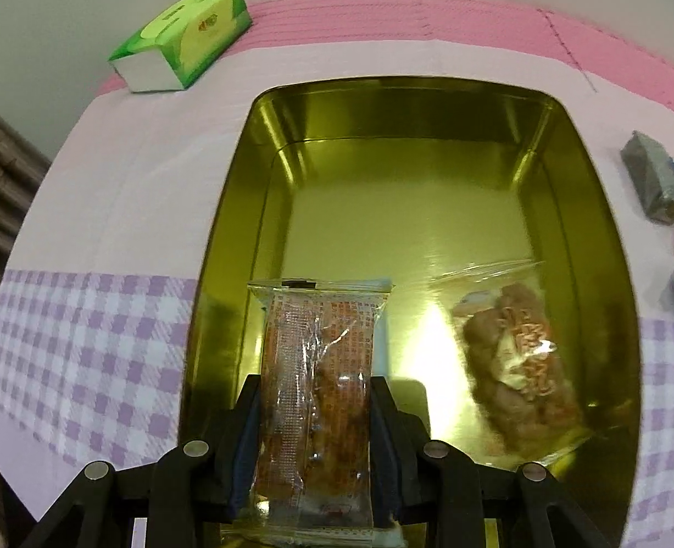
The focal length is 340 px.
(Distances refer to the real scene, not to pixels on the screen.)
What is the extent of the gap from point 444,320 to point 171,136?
250 mm

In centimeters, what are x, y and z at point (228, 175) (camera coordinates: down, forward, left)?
(-4.6, 14.6, 4.9)

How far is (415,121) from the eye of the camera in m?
0.187

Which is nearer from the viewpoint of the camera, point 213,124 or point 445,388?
point 445,388

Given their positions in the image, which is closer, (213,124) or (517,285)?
(517,285)

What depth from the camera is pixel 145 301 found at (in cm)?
18.2

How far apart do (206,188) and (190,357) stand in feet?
0.440

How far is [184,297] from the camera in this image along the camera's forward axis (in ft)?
0.589

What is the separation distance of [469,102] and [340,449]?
184mm

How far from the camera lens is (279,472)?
96mm

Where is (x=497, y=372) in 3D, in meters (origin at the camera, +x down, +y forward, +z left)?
(0.040, 0.125, -0.067)

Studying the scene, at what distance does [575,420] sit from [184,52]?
393mm

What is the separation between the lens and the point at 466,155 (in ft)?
0.624

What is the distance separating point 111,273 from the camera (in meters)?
0.196

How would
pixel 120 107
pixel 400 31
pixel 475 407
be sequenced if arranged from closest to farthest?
pixel 475 407, pixel 400 31, pixel 120 107

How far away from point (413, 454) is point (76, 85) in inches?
30.35

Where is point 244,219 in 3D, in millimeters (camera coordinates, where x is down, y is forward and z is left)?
(-27, 160, 45)

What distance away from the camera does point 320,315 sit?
0.369 feet

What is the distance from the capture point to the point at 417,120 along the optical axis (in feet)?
0.609

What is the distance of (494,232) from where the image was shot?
0.555ft

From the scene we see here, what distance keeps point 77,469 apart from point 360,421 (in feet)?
0.656

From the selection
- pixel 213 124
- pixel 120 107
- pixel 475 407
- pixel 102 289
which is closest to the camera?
pixel 475 407

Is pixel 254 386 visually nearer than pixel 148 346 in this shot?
Yes
